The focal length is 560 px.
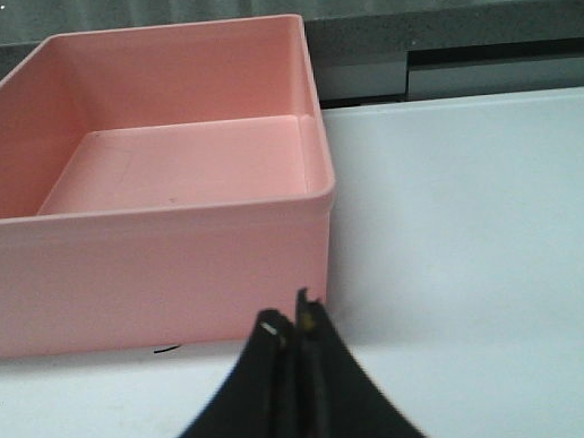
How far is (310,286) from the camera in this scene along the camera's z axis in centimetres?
30.2

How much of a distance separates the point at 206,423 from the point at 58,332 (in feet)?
0.882

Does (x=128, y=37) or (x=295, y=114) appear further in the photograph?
(x=295, y=114)

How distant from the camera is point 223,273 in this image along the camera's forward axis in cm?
29.1

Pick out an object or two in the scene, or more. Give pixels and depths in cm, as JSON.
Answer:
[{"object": "pink bin", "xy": [129, 246], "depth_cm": 27.6}]

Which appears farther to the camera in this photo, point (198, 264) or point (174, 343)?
point (174, 343)

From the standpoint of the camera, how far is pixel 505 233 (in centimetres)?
39.4

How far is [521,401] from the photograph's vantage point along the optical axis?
285 mm

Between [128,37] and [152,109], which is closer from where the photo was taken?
[128,37]

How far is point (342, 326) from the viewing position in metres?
0.333

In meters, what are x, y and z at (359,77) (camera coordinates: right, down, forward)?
(0.070, -0.148, 0.578)

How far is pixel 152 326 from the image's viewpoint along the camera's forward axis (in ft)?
1.031

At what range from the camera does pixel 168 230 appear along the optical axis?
27.1 centimetres

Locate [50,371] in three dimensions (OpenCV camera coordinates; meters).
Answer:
(-0.138, 0.087, 0.321)

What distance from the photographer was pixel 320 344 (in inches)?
3.76

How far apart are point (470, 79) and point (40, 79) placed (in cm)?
41.7

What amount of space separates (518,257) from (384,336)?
11.5 centimetres

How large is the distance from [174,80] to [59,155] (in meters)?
0.129
